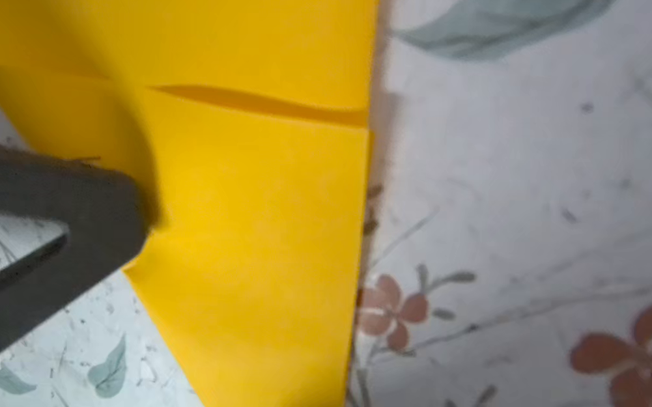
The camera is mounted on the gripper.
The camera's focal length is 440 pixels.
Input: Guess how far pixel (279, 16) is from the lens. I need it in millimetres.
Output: 72 millimetres
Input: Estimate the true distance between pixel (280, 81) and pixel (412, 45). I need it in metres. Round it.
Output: 0.02 metres
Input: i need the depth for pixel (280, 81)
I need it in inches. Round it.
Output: 3 inches
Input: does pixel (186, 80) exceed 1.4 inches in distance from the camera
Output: yes
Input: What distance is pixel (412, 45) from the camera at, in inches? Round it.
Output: 3 inches
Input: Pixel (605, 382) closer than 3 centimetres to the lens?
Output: no
